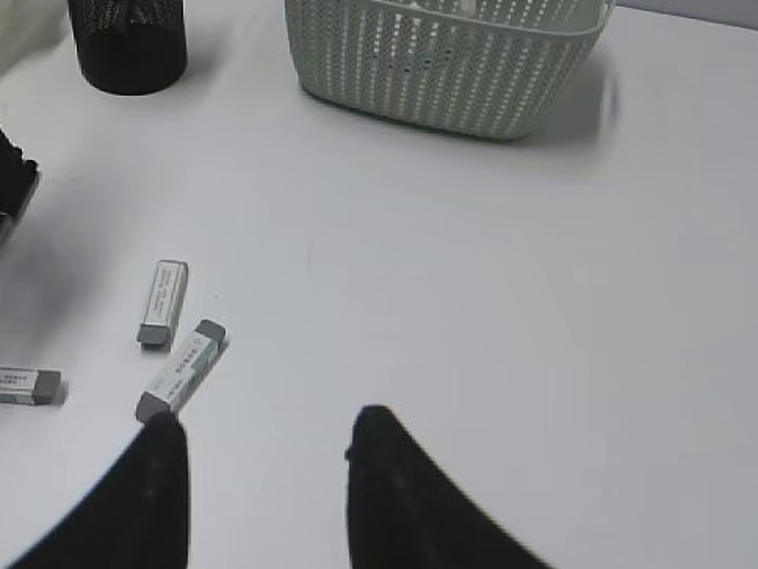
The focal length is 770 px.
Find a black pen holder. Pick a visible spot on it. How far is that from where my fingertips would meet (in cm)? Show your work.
Where the fingertips would meet: at (272, 472), depth ~ 12.1 cm
Black pen holder: at (124, 18), depth ~ 48.3 cm
Ahead = object depth - fingertip depth = 48.3 - 12.1 = 36.2 cm
Right of the fingertips ~ -9.6 cm
Down from the fingertips ~ -20.9 cm
Total distance = sqrt(ahead**2 + right**2 + down**2) = sqrt(36.2**2 + (-9.6)**2 + (-20.9)**2) = 42.9 cm
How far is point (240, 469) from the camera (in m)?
0.354
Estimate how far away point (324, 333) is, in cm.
40.2
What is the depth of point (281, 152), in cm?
48.8
